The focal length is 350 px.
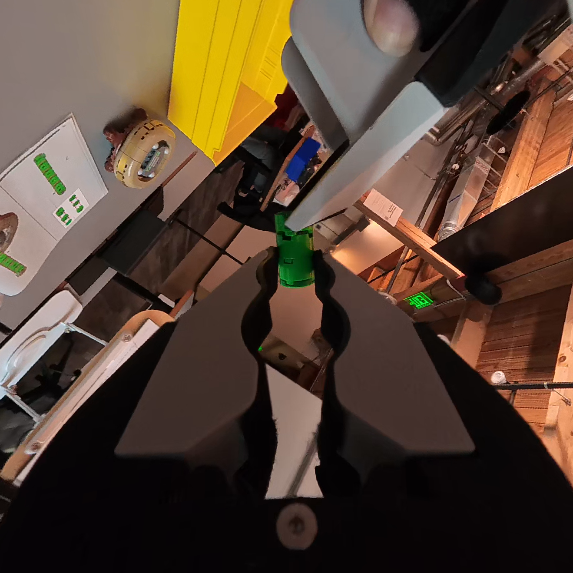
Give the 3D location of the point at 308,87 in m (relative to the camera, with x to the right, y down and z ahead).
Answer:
(0.010, -0.084, 0.146)

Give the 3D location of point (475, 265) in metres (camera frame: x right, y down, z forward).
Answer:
(2.039, -0.227, 3.655)

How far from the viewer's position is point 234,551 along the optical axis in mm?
48

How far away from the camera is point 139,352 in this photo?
0.088 metres

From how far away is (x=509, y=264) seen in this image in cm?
342.4

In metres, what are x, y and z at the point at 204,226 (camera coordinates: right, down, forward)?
(-1.130, -0.838, 4.986)

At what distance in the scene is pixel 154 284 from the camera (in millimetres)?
4479

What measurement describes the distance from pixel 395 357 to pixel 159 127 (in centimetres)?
46.9

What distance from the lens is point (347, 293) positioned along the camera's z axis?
0.346 feet

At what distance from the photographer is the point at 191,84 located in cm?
48.1

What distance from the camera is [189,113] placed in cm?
52.0

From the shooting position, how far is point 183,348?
8.8 cm

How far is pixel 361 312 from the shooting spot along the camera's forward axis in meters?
0.097
